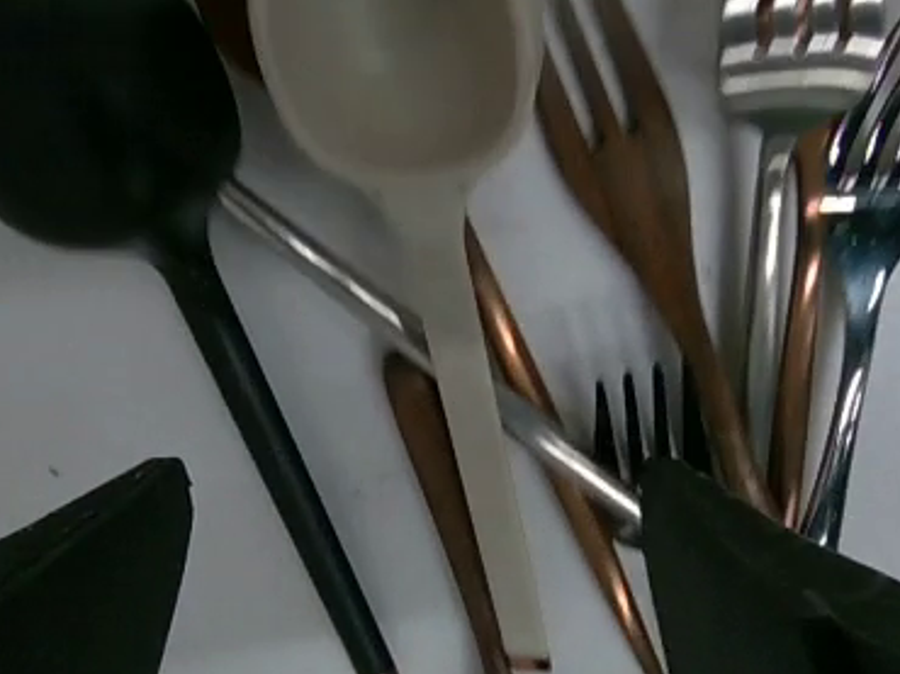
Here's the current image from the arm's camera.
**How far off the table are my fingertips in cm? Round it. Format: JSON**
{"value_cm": 6}

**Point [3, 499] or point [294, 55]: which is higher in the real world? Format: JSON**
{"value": "point [294, 55]"}

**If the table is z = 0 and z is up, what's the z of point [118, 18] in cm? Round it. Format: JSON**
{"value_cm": 3}

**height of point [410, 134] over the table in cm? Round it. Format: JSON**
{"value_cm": 2}

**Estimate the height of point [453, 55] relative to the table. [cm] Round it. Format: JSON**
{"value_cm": 2}

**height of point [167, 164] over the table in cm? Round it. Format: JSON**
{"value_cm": 3}

